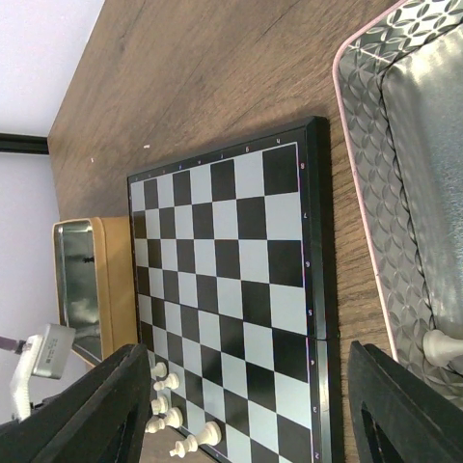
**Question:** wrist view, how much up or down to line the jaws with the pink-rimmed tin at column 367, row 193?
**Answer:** Up 1.2 cm.

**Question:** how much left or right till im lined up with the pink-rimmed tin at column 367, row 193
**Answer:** Right 5.6 cm.

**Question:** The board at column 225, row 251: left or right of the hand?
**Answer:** Left.

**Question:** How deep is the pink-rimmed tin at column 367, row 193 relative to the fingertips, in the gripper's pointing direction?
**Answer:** Approximately 9.9 cm.

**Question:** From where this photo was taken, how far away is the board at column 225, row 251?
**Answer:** Approximately 30.9 cm.

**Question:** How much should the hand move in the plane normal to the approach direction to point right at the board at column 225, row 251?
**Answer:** Left 1.8 cm / down 7.4 cm.

